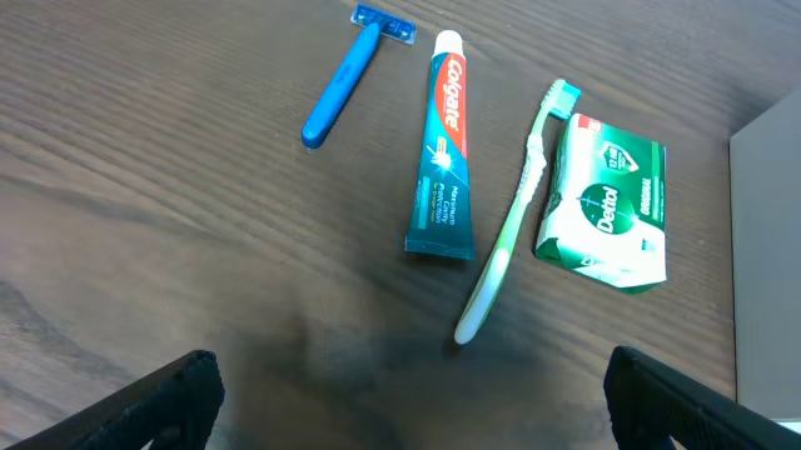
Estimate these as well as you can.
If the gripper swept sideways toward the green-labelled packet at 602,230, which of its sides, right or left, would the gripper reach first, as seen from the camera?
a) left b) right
a) left
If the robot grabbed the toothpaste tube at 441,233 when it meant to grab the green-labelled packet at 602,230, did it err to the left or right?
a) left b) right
a) left
